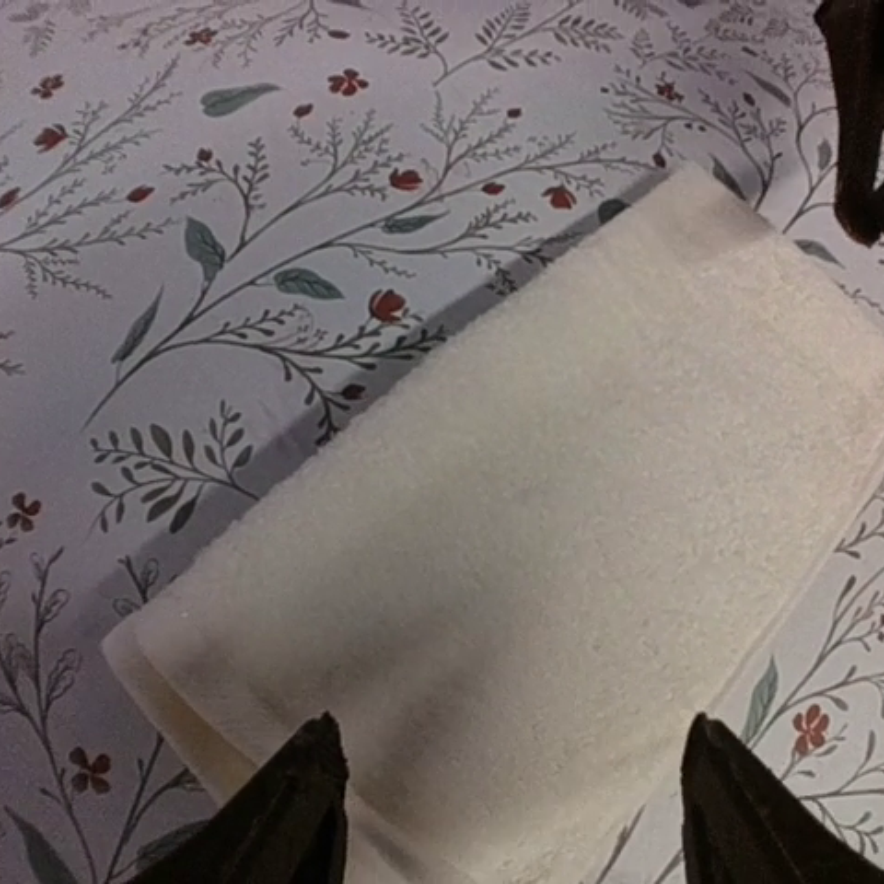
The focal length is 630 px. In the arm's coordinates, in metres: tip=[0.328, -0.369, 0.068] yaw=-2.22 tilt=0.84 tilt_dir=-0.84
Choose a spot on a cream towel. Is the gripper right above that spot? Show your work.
Cream towel: at (536, 560)
Spot straight below the gripper: (473, 724)
Offset right in the picture ≈ 0.016 m
Offset up in the picture ≈ 0.041 m
Picture right, in the arm's axes = (cos(yaw), sin(yaw)) = (cos(-2.22), sin(-2.22)) = (-0.605, -0.797)
Picture up, in the arm's axes = (-sin(yaw), cos(yaw)) = (0.797, -0.605)
Move = offset right × picture right + offset up × picture up = 0.016 × (-0.605, -0.797) + 0.041 × (0.797, -0.605) = (0.023, -0.038) m
New position = tip + move = (0.328, -0.369) + (0.023, -0.038) = (0.351, -0.407) m
Distance to move = √(0.023² + (-0.038)²) = 0.044 m
Lined up (within 0.02 m)? 0.044 ≥ 0.02, so no
